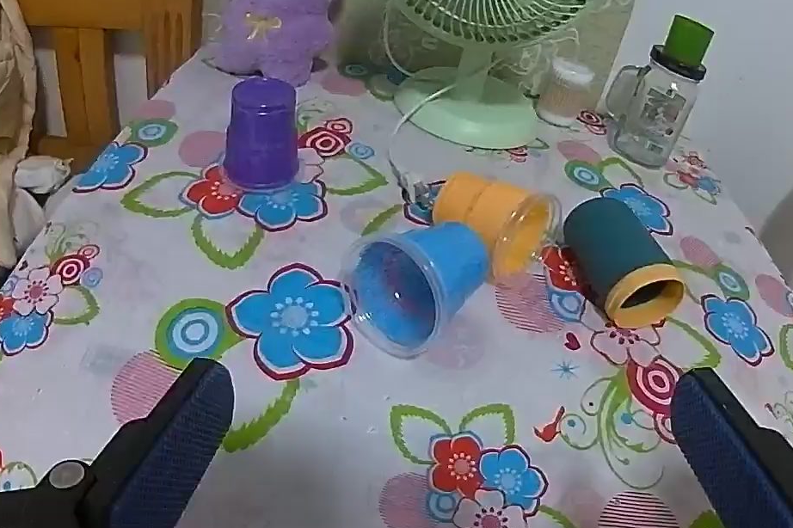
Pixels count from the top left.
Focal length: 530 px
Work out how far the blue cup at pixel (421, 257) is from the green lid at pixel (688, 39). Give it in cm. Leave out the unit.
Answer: 44.8
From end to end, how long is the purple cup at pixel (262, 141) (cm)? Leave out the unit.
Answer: 9.3
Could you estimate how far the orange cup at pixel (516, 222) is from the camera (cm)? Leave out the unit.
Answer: 36.8
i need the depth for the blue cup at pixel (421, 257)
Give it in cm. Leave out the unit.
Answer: 30.1
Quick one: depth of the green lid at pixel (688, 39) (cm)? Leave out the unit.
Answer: 54.9
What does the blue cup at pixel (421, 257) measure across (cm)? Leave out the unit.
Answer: 9.5
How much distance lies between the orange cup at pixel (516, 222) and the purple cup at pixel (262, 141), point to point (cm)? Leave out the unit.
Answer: 20.7
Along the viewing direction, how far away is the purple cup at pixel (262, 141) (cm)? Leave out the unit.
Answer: 40.0
